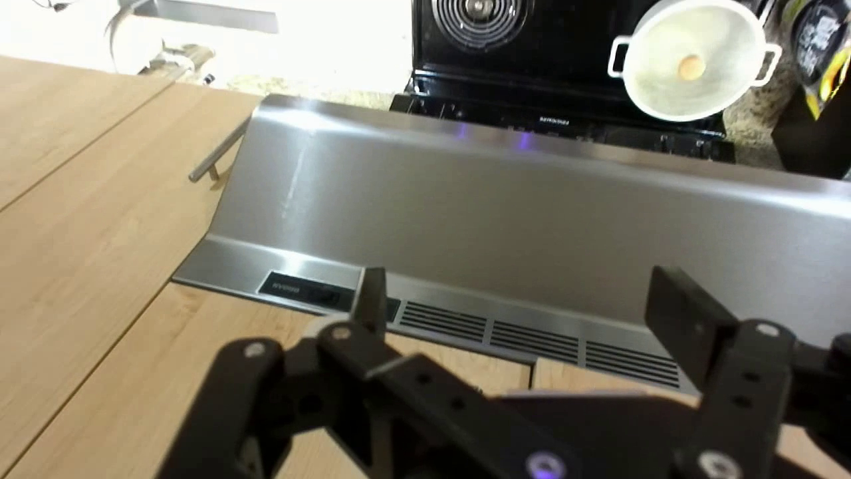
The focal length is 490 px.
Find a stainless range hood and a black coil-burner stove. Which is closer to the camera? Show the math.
Stainless range hood: pixel (518, 225), depth ≈ 47.1 cm
Black coil-burner stove: pixel (509, 54), depth ≈ 117.2 cm
Depths: 47.1 < 117.2
Closer to the camera: stainless range hood
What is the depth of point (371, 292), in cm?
13.7
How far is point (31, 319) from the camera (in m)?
0.488
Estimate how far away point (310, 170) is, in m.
0.498
